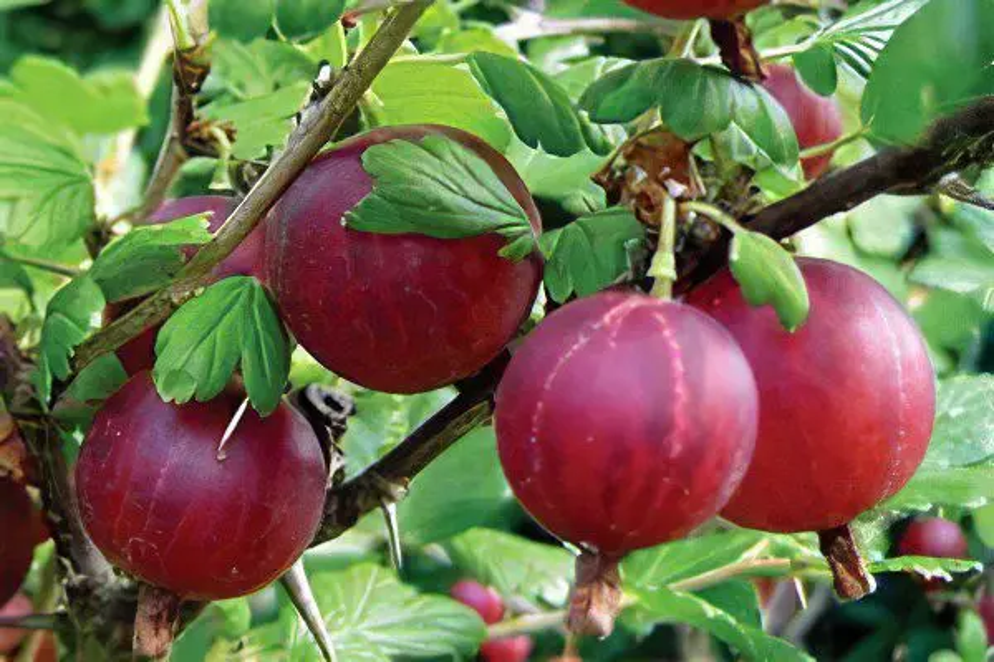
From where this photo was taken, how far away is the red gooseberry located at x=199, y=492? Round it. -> About 18 cm.
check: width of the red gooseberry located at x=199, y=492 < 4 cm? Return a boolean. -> true
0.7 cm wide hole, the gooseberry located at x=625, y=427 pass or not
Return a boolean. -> false
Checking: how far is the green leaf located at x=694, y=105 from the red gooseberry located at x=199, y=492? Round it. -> approx 5 cm
